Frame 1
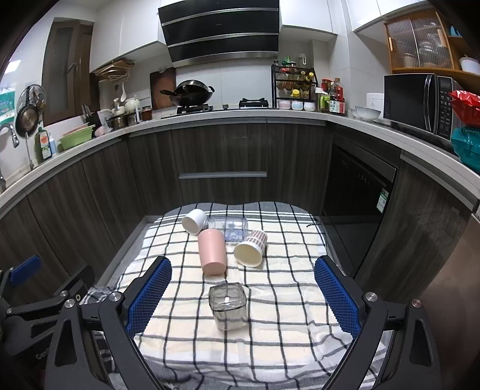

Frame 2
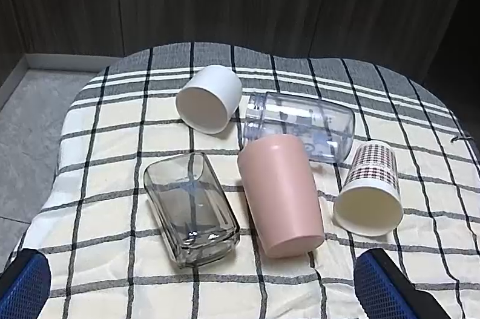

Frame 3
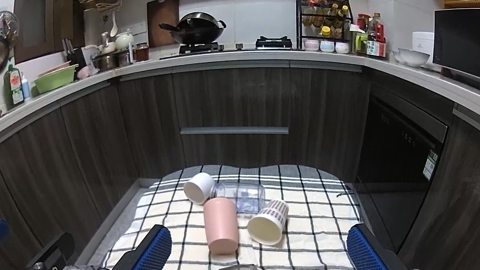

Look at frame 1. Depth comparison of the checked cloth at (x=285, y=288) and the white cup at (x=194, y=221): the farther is the white cup.
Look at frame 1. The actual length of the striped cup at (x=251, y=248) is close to 10.1 cm.
